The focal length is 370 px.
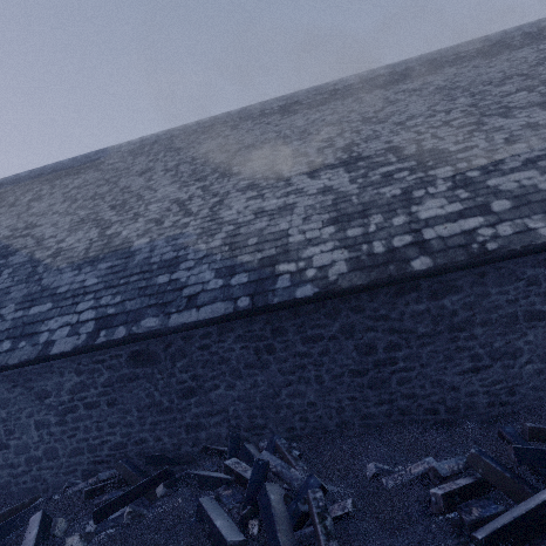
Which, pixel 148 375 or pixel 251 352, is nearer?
pixel 251 352

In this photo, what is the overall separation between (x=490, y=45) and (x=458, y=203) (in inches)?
319

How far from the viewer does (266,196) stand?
29.3 feet

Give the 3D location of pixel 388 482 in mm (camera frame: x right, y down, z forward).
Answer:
(1549, 2734, 5142)

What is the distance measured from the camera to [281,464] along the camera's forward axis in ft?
20.0

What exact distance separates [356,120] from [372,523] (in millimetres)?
9388

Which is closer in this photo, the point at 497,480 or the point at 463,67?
the point at 497,480

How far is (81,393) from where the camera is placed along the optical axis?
791cm

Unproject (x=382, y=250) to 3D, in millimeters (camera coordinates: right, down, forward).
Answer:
(2007, -430, 6654)

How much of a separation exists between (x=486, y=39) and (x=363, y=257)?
396 inches

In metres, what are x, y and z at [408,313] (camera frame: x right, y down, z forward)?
(2.35, 0.68, 6.38)

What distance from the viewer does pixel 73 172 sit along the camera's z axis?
13.9m

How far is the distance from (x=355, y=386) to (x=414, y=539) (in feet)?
8.78

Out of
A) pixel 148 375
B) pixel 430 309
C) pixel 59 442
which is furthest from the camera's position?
pixel 59 442

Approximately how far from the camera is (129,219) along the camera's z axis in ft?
33.4

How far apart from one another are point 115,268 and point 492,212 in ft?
26.2

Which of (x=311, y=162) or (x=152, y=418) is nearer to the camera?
(x=152, y=418)

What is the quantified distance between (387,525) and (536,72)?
36.8 feet

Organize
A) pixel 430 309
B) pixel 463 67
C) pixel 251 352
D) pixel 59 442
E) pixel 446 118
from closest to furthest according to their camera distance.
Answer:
pixel 430 309
pixel 251 352
pixel 59 442
pixel 446 118
pixel 463 67

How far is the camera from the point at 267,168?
9.88m

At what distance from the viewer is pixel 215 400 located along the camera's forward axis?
7.32 m

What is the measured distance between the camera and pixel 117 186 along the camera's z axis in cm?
1185

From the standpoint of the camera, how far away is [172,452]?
7.61 m
